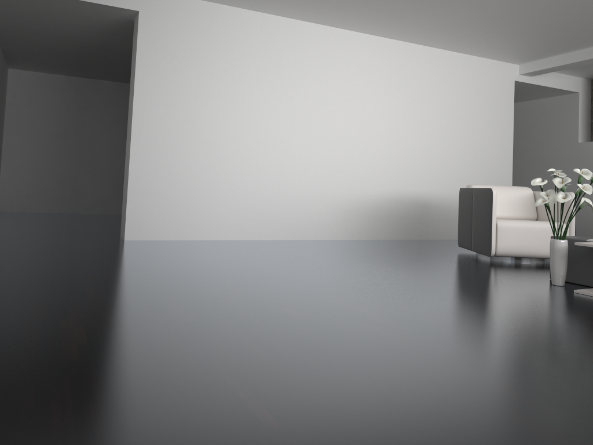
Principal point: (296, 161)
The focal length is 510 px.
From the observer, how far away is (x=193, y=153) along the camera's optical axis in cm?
526

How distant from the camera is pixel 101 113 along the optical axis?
864cm

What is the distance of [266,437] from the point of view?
3.86 ft

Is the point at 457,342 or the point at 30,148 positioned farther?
the point at 30,148

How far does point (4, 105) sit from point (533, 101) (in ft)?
28.2

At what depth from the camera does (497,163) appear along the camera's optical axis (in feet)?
23.3

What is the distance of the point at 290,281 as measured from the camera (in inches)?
124

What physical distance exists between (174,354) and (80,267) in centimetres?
187

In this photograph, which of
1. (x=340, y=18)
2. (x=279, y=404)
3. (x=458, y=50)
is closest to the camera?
(x=279, y=404)

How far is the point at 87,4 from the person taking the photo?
4952mm

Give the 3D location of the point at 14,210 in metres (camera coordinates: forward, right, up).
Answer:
(8.05, -4.45, -0.78)

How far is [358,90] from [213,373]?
16.2ft

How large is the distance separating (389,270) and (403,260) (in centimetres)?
64

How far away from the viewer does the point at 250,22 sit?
5.57 metres

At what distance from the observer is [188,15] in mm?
5279

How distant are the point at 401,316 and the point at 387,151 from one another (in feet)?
13.3

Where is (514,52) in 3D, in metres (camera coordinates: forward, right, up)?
(6.73, 2.88, 1.44)

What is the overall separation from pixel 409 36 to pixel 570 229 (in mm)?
2934

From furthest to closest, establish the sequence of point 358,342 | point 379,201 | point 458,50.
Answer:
point 458,50 → point 379,201 → point 358,342

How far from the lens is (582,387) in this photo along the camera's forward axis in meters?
1.58

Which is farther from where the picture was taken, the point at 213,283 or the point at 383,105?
the point at 383,105

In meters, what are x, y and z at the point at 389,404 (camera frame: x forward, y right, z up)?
(1.39, 0.25, -0.66)

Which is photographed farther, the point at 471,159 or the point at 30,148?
the point at 30,148
